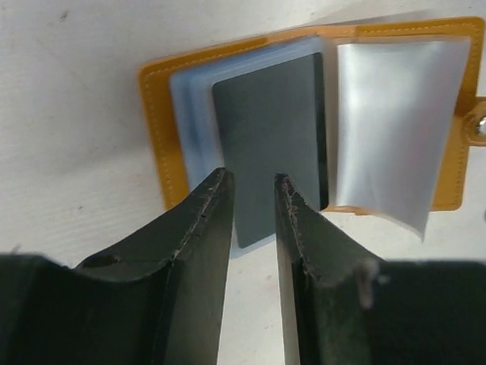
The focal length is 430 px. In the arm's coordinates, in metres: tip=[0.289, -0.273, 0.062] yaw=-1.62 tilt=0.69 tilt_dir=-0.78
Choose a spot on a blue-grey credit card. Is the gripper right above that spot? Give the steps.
Blue-grey credit card: at (270, 136)
Where the gripper would land: (213, 142)
Gap right in the image ≈ 0.027 m
Gap up in the image ≈ -0.003 m
Image right, in the arm's axes = (cos(yaw), sin(yaw)) = (cos(-1.62), sin(-1.62)) = (-0.049, -0.999)
Image up, in the arm's axes = (-sin(yaw), cos(yaw)) = (0.999, -0.049)
Move = gap right × image right + gap up × image up = 0.027 × (-0.049, -0.999) + (-0.003) × (0.999, -0.049) = (-0.004, -0.027) m
New position = tip + move = (0.289, -0.273) + (-0.004, -0.027) = (0.285, -0.300) m
Distance to move = √((-0.004)² + (-0.027)²) = 0.027 m
Lined up (within 0.02 m)? 0.027 ≥ 0.02, so no
